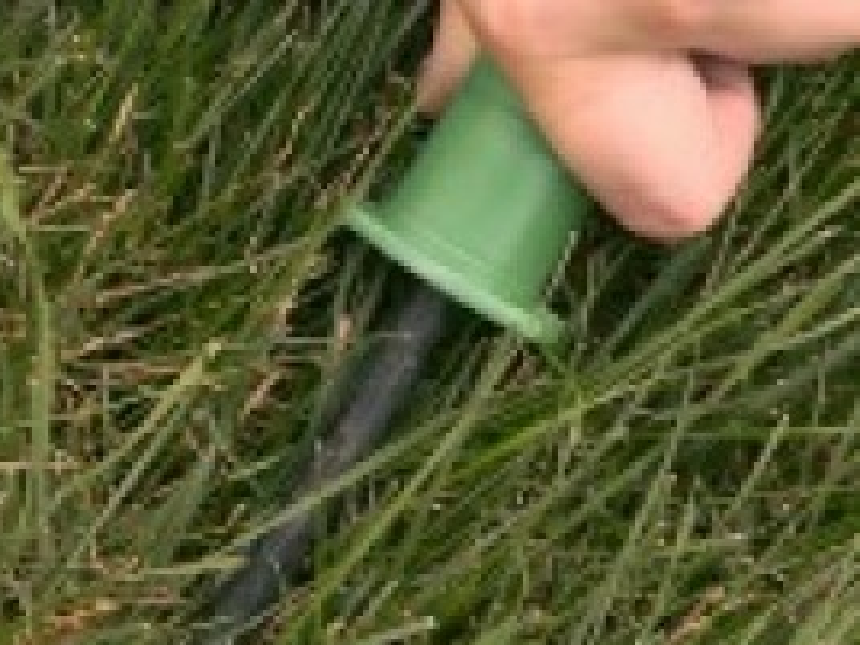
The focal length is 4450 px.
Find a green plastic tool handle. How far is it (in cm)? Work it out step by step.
Pixel: (482, 210)
Opposite edges: (476, 65), (508, 328)
Size in the image = √((508 - 476)² + (328 - 65)²) = 265 px
Physical size ≈ 5.6 cm
Distance from the camera = focal length · physical size / size in the image = 4450 · 5.6 / 265 = 94.0 cm
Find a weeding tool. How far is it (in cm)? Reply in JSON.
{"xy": [454, 255], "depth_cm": 94.9}
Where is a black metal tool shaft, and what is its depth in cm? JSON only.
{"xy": [280, 547], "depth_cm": 96.2}
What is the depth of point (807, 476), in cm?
100.3
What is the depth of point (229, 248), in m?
1.005
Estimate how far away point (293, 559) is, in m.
0.966
